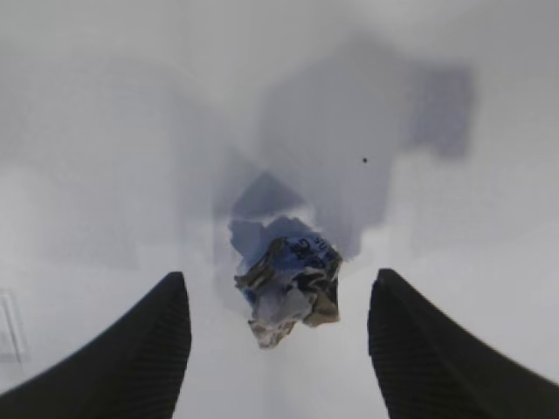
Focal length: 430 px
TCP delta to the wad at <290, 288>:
Right: 4 millimeters / down: 1 millimeter / back: 1 millimeter
